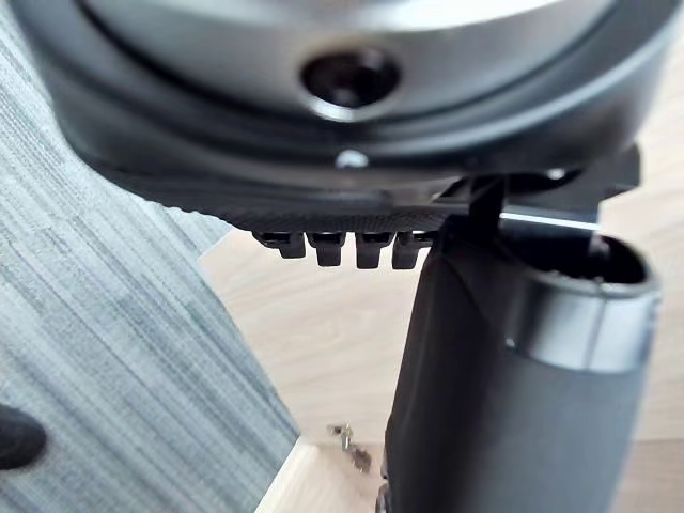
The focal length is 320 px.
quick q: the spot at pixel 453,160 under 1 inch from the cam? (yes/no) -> no
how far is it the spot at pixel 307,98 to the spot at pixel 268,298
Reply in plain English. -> roughly 20.5 inches
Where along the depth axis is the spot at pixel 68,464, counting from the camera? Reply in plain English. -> About 17.6 inches.
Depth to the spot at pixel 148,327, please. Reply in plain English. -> I'd estimate 22.5 inches.
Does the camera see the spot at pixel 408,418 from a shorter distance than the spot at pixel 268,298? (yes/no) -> yes
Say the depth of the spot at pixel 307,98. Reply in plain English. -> The camera is 1.8 inches from the spot at pixel 307,98.
